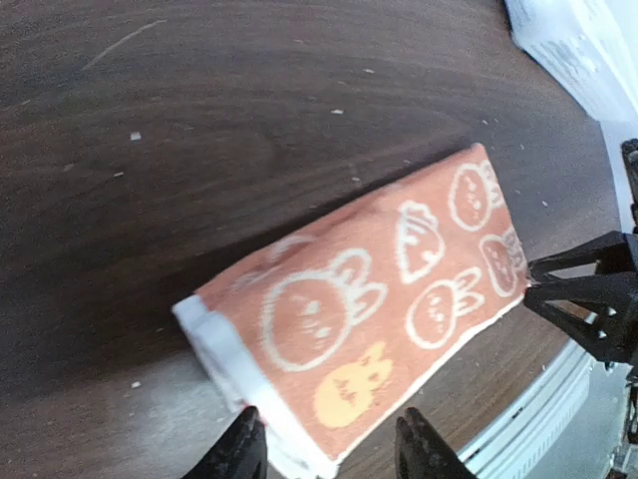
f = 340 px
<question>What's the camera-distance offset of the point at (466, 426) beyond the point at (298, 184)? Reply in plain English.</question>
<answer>It's 6.0 cm farther away.</answer>
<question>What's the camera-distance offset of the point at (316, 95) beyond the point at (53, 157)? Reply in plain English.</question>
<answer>It's 6.8 cm farther away.</answer>
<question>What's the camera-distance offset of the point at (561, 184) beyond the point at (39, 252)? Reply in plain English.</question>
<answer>It's 22.0 cm farther away.</answer>
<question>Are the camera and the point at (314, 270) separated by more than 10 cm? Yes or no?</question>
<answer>yes</answer>
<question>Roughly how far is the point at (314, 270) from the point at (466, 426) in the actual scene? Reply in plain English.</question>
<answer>approx 21.1 cm</answer>
